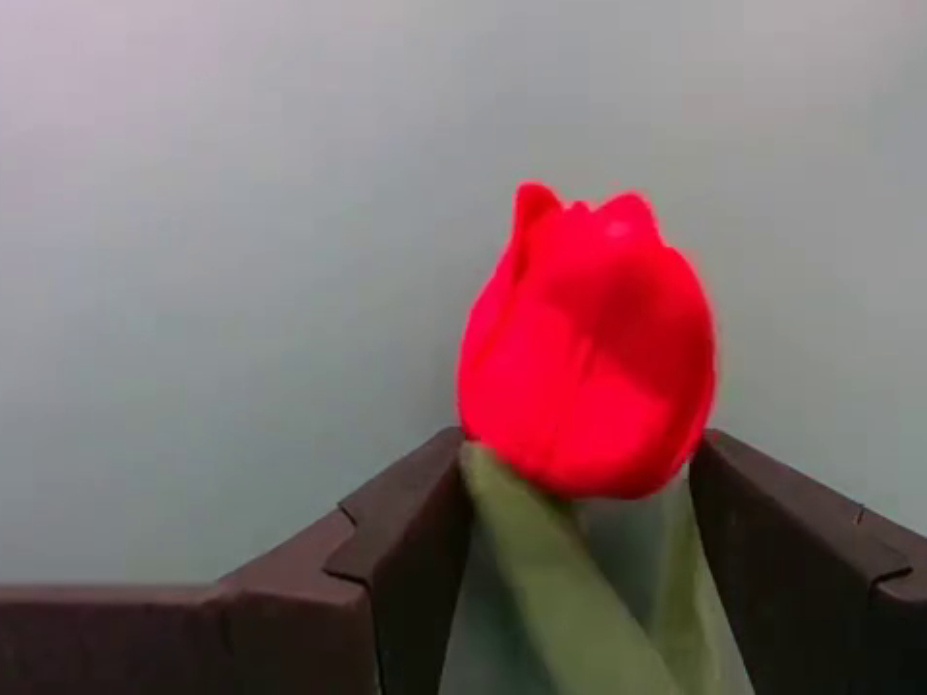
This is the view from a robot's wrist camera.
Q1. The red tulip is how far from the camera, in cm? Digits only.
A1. 8.0

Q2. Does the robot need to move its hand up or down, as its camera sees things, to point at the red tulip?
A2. up

